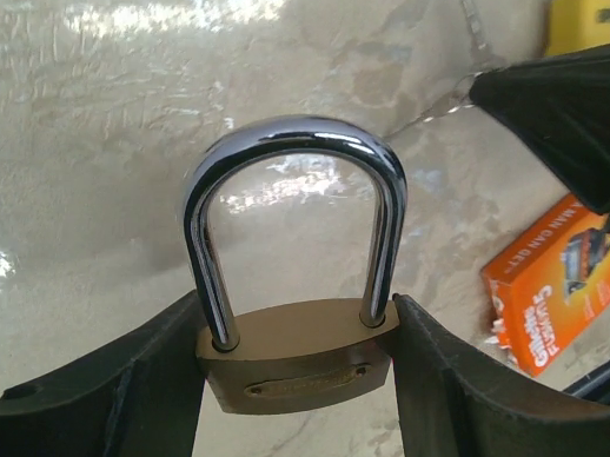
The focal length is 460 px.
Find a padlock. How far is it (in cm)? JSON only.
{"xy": [307, 355], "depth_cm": 11.5}
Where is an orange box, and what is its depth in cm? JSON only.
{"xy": [558, 276], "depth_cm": 31.6}
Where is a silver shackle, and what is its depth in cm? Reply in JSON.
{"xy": [286, 134], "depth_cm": 7.4}
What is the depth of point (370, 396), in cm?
29.2
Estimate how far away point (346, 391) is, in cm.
12.5
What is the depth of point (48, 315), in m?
0.186
